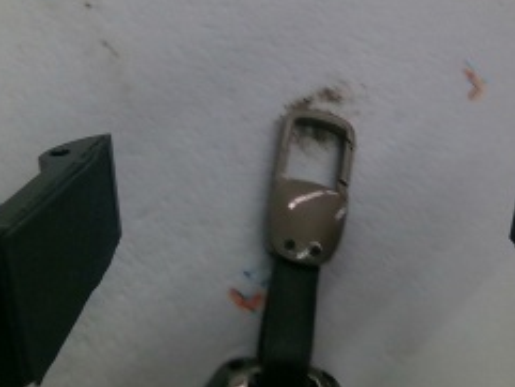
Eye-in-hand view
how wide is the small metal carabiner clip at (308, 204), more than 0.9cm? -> yes
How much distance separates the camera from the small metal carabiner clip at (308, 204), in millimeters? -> 123
